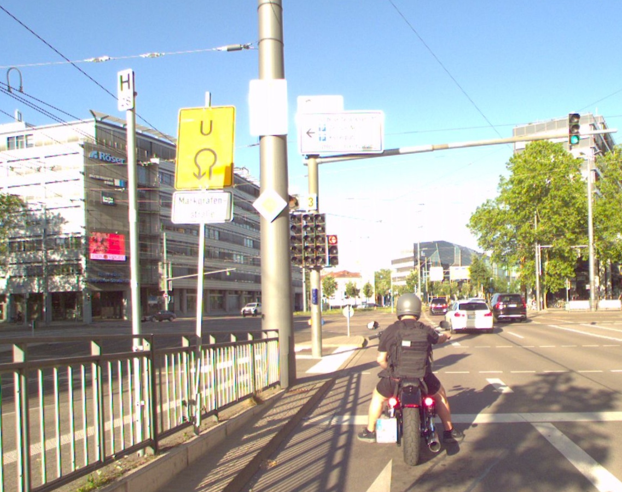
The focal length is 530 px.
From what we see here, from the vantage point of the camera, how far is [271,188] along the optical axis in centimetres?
920

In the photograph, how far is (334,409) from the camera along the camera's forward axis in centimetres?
743

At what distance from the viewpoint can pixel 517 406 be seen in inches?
272

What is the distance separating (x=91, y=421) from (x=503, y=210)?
59994 millimetres

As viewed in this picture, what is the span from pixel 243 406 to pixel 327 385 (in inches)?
112

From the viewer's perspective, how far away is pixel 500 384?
877 centimetres

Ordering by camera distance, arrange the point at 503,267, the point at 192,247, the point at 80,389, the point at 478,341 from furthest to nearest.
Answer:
the point at 192,247 > the point at 503,267 > the point at 478,341 > the point at 80,389

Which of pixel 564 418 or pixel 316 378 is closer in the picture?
pixel 564 418

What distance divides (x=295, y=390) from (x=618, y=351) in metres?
10.2

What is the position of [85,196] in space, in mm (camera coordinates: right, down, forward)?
(-26893, -5717, 71947)

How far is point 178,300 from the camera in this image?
269 ft

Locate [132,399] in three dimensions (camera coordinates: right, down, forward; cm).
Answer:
(-130, 115, 416)

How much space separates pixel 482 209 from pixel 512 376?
5868cm

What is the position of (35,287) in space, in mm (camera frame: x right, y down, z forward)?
(-33487, 5417, 72877)

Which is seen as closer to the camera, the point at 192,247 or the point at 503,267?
the point at 503,267

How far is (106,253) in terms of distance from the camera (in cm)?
7065

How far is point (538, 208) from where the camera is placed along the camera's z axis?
58564 millimetres

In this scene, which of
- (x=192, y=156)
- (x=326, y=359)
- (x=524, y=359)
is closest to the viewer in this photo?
(x=192, y=156)

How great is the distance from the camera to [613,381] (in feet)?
28.6

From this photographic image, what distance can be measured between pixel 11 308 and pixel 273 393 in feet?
251

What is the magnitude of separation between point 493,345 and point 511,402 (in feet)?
32.3

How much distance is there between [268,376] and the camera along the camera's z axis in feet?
25.6

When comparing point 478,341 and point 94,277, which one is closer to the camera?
point 478,341
